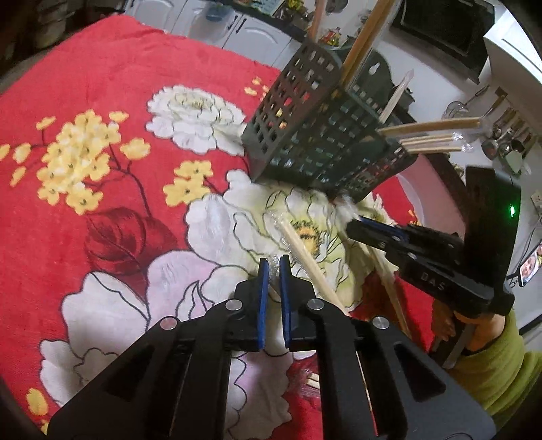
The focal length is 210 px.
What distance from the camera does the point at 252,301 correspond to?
80mm

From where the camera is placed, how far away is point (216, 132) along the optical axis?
179 millimetres

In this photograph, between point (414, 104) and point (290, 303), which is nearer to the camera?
point (290, 303)

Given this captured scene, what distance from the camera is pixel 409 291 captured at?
238 mm

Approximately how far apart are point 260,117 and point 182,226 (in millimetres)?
126

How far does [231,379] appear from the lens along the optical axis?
0.082 meters

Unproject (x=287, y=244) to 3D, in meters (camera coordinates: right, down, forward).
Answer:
(0.013, 0.021, 0.156)

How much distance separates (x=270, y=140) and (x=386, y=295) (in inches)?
8.01

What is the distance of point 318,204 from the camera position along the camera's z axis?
20.6 centimetres

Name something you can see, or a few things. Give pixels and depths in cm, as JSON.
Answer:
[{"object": "dark green lattice utensil caddy", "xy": [325, 149], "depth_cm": 17.2}]

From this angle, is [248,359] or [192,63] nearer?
[248,359]

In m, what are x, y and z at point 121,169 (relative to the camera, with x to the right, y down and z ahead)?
(-0.099, -0.031, 0.110)

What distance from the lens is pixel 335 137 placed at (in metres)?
0.159

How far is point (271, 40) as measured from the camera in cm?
111.5

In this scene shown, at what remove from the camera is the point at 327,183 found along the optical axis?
22.4cm

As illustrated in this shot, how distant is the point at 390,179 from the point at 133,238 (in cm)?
49.9

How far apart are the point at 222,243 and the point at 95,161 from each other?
10.6 cm

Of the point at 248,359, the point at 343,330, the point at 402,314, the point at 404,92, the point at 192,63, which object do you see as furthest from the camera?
the point at 404,92
